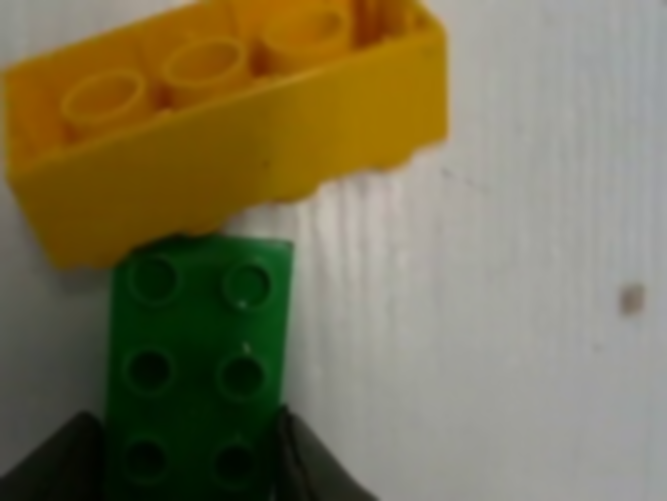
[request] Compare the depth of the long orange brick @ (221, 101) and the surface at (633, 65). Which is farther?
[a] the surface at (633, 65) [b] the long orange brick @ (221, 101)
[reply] [a] the surface at (633, 65)
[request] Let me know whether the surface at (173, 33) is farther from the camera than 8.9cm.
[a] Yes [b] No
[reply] [a] Yes
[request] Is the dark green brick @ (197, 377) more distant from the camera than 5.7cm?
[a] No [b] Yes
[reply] [b] Yes
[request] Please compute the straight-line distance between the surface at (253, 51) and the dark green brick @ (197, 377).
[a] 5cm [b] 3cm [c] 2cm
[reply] [a] 5cm
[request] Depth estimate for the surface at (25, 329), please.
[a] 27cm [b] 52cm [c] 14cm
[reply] [c] 14cm
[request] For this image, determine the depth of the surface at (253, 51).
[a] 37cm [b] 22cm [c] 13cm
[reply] [c] 13cm
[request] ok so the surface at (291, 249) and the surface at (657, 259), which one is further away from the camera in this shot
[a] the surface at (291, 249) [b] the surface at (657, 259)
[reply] [b] the surface at (657, 259)
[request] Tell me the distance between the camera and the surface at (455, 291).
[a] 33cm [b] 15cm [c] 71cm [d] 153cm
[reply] [b] 15cm
